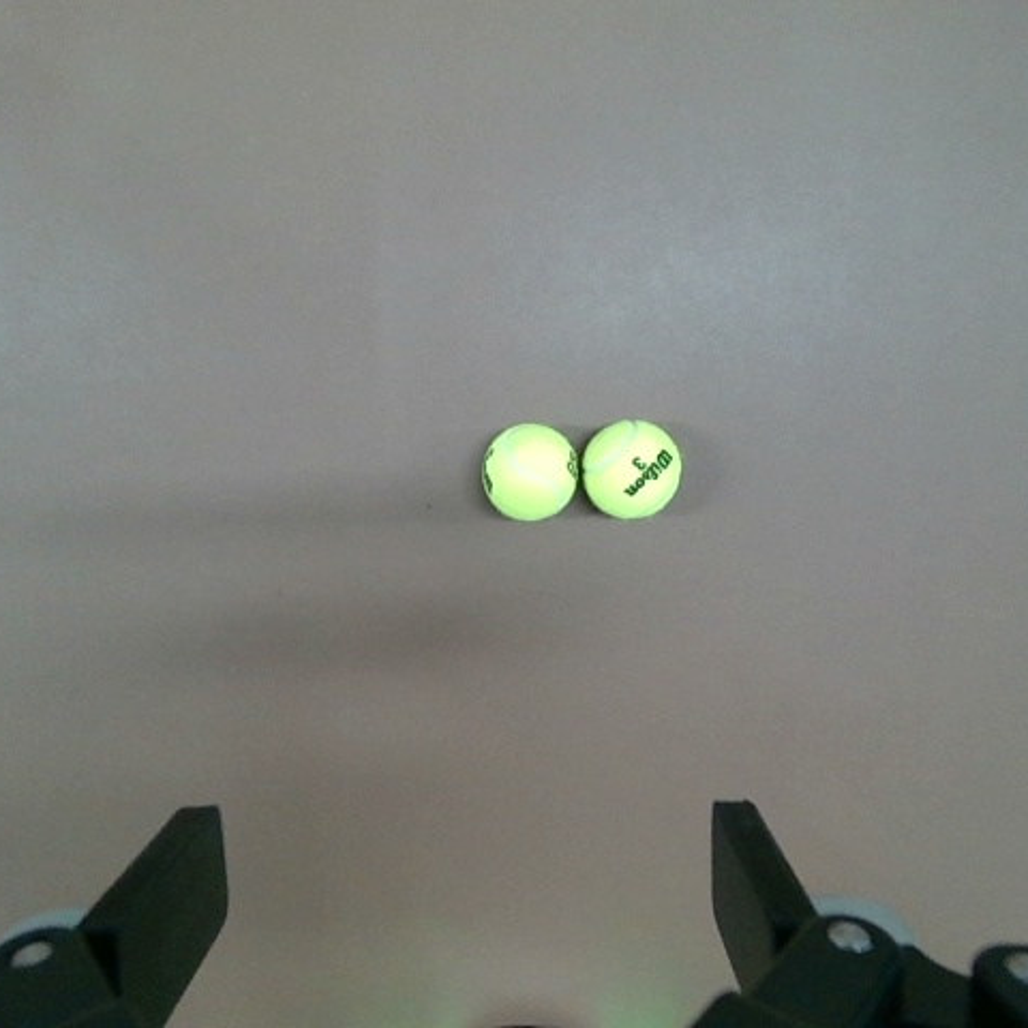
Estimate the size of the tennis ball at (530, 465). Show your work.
True size ~ 6.6 cm
Edge pixels: (530, 425), (530, 521)
Apparent size = 521 - 425 = 96 px
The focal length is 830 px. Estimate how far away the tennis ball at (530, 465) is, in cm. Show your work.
Distance = focal length * true size / apparent size = 830 * 6.6 / 96 = 57.1 cm
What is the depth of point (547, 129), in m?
0.576
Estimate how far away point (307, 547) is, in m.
0.635
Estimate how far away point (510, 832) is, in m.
0.671
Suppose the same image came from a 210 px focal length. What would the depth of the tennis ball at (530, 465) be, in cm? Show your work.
Distance = focal length * true size / apparent size = 210 * 6.6 / 96 = 14.4 cm
